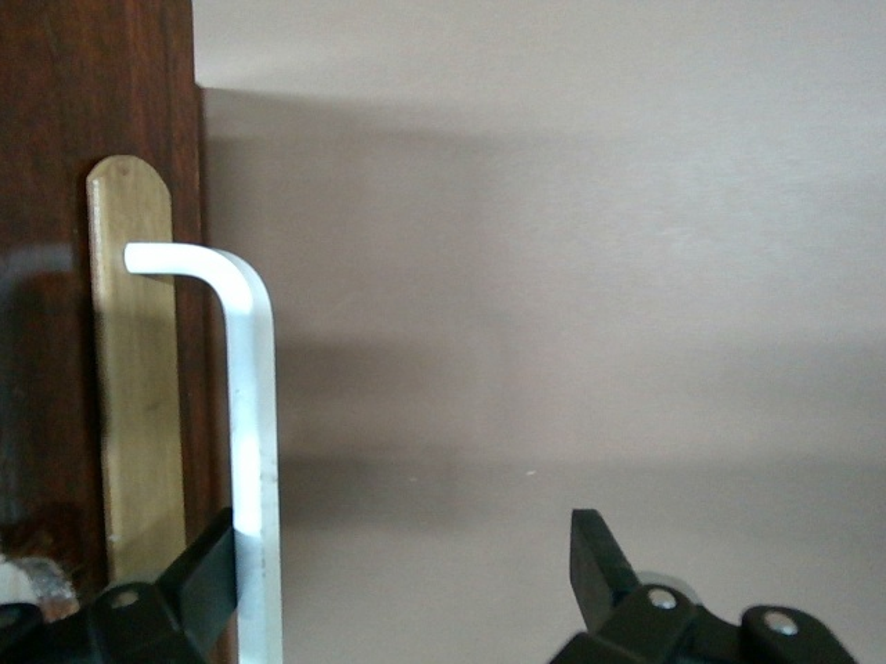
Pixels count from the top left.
how to center the jaws on the white bar handle at (252, 417)? left or right, up or down, how much
left: 1.4 inches, up: 1.8 inches
